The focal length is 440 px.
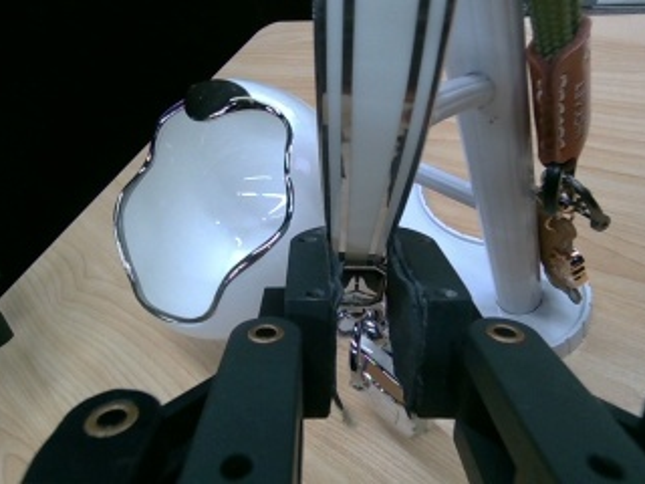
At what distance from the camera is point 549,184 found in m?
0.127

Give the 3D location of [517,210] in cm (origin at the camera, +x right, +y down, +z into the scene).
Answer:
(6.4, -1.0, 14.4)

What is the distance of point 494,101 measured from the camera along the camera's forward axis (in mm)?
111

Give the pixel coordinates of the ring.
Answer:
(367, 357)

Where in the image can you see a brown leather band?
(561, 91)

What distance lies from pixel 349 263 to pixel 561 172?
0.239 ft

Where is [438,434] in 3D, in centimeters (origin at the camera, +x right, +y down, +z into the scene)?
(5.1, 8.5, 19.2)

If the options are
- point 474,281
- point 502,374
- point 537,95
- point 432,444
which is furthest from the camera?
point 474,281

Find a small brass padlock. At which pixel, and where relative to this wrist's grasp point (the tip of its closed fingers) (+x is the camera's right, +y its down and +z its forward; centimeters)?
[565,249], offset (7.9, -0.4, 4.5)

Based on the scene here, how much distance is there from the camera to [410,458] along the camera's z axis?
0.192 meters

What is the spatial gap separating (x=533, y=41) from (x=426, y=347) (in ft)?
0.254

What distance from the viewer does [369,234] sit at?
0.086 meters

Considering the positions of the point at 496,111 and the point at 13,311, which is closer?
the point at 496,111

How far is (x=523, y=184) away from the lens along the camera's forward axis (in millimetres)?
136

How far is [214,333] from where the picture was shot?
0.654 feet

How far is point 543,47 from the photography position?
3.94 inches

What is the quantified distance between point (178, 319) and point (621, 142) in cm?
25.0

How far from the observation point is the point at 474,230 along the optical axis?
0.241 m

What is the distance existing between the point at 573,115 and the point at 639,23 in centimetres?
24.8
